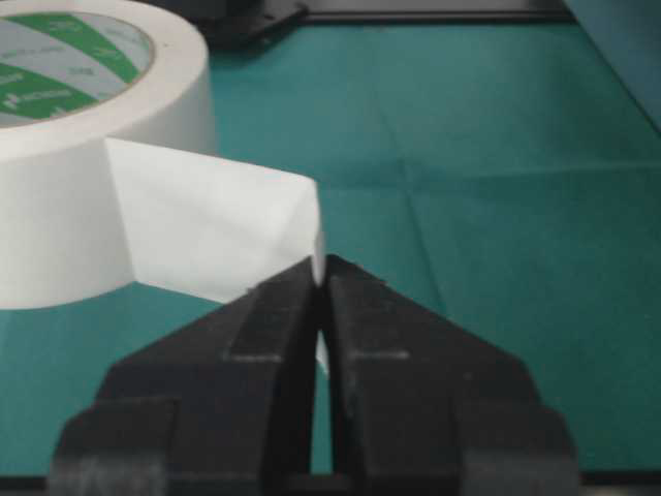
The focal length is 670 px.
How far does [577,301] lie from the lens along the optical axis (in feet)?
1.346

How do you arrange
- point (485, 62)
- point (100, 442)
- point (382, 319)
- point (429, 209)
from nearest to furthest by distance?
1. point (100, 442)
2. point (382, 319)
3. point (429, 209)
4. point (485, 62)

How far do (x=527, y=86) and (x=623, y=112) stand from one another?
0.270 feet

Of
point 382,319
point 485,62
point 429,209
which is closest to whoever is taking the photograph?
point 382,319

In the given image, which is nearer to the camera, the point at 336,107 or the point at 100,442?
the point at 100,442

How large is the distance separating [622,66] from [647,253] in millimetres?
194

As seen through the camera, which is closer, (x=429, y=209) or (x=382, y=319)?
(x=382, y=319)

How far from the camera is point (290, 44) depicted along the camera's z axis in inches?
23.90

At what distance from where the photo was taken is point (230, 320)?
99mm

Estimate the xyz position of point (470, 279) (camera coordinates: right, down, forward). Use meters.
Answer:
(0.090, 0.014, 0.418)

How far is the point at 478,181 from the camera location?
0.486m

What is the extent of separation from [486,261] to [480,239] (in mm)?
21

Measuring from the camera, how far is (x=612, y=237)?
0.454 meters

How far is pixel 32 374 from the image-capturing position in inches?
13.65

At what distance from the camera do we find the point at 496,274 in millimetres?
422

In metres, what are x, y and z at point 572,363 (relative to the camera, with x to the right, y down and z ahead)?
(0.137, 0.059, 0.375)

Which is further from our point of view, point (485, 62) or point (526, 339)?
point (485, 62)

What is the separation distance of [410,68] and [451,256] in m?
0.231

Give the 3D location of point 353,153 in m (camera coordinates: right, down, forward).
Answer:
(0.020, -0.077, 0.499)

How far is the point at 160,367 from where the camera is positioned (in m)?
0.077

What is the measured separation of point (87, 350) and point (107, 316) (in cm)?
2.5

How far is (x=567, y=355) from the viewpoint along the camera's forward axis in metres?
0.378
